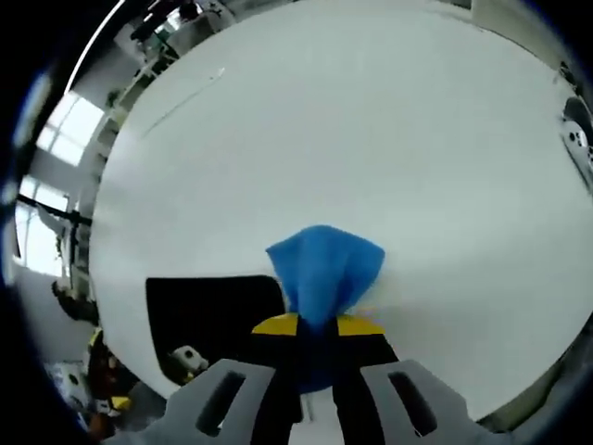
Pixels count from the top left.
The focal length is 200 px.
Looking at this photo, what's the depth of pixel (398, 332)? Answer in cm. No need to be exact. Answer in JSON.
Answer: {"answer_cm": 12}
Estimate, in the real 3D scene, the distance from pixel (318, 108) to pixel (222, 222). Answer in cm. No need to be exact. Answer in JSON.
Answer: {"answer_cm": 16}
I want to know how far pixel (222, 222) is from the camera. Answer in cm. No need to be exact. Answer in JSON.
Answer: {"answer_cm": 19}
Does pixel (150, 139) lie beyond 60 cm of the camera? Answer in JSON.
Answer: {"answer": false}
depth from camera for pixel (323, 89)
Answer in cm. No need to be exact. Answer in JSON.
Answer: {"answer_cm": 19}
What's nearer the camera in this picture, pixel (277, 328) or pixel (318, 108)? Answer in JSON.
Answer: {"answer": "pixel (277, 328)"}
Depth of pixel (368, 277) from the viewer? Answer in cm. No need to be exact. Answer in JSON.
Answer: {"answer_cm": 11}
